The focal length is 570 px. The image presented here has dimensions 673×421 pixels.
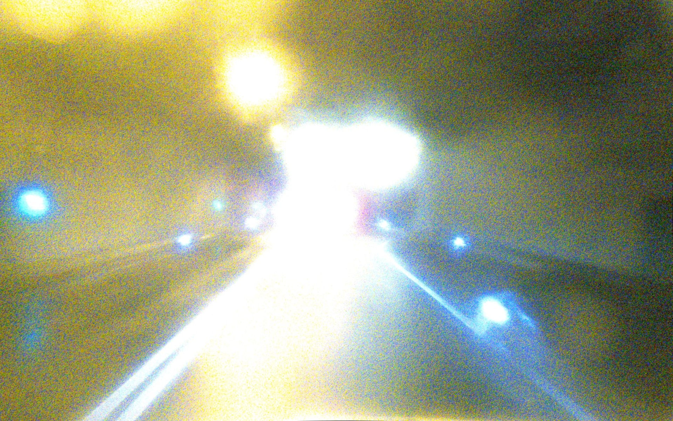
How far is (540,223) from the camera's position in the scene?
18480 mm

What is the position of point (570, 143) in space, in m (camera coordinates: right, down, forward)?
(6.48, -1.72, 16.08)

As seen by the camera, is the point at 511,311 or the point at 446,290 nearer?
the point at 511,311

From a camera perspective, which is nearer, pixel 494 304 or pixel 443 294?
pixel 494 304

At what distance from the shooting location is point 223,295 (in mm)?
9404

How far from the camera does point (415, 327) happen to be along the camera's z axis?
731cm

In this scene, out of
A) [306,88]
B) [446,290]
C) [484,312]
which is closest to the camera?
[484,312]

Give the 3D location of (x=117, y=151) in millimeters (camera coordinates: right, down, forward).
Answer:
(-7212, -1703, 18189)

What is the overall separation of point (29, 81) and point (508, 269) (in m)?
12.0

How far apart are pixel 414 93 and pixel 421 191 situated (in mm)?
6196

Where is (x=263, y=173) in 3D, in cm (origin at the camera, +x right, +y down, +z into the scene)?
(-523, -210, 3765)

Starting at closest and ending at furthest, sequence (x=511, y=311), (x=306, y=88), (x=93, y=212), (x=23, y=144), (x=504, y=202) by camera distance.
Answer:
(x=511, y=311), (x=23, y=144), (x=93, y=212), (x=504, y=202), (x=306, y=88)

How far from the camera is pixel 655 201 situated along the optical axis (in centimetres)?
1335

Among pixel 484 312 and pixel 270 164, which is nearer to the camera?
pixel 484 312

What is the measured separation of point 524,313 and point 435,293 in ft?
9.60

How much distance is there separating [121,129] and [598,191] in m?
14.4

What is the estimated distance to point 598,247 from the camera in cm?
1455

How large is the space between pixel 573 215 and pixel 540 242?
2.36 m

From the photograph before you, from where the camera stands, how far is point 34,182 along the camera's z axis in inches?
529

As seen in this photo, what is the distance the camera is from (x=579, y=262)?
15.4 m

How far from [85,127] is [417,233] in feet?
85.0

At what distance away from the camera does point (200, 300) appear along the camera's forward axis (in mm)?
8734

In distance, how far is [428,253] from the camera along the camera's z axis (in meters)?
37.8
